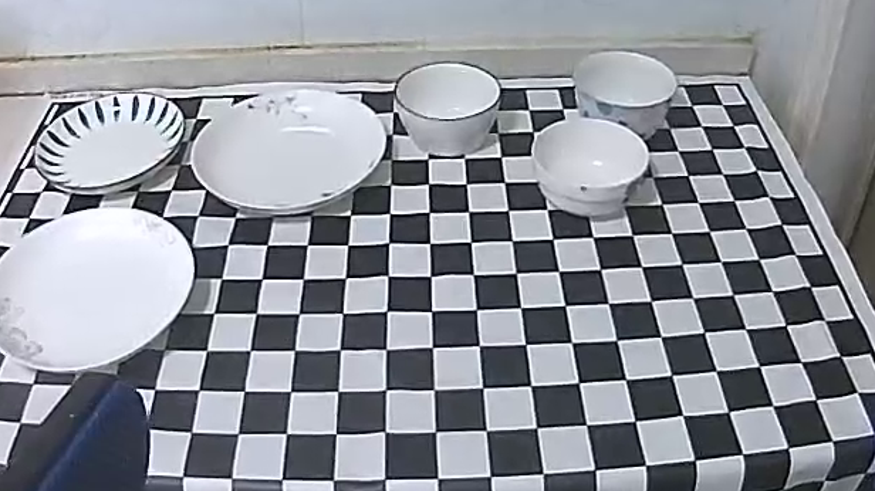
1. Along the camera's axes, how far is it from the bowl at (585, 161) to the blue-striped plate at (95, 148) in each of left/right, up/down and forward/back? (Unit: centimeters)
left by 54.9 / up by 1.1 / forward by 3.3
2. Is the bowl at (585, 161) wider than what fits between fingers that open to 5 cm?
yes
